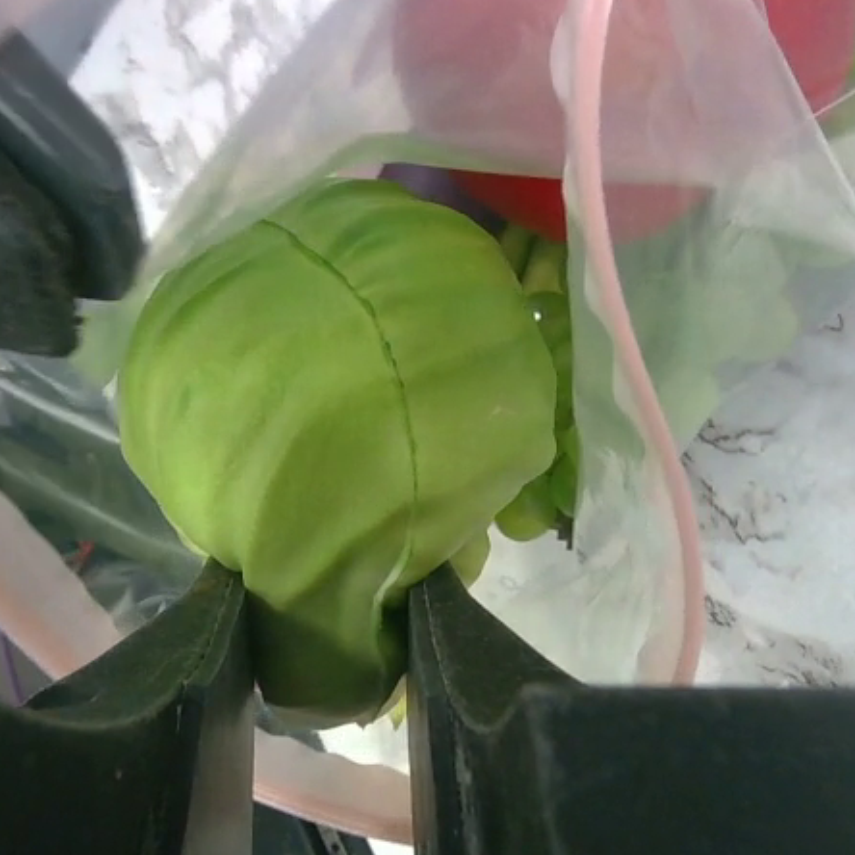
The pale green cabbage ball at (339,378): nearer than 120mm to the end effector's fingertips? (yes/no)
Yes
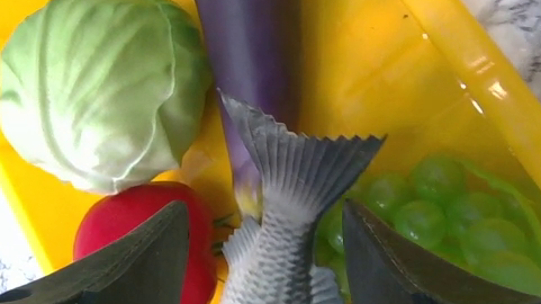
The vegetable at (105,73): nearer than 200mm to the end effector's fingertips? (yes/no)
Yes
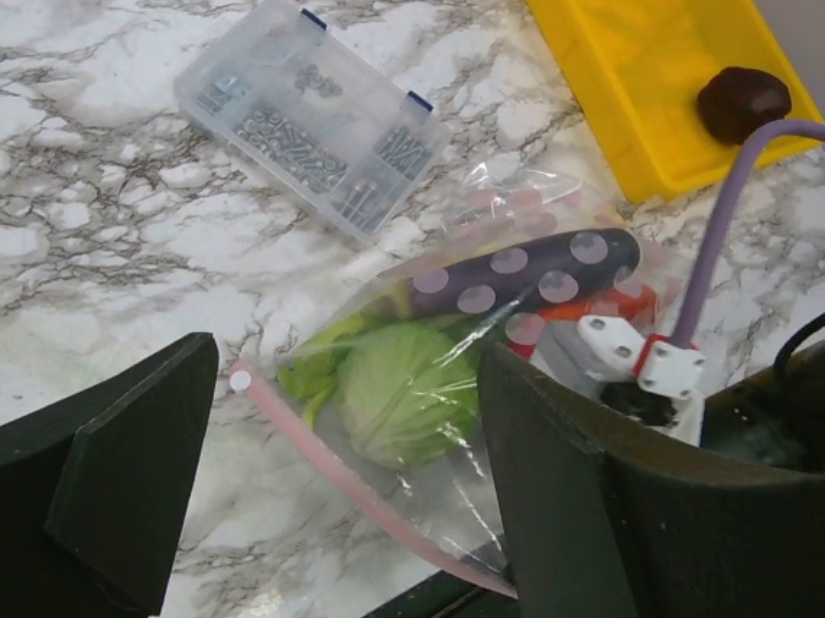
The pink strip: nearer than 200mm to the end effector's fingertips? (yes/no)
No
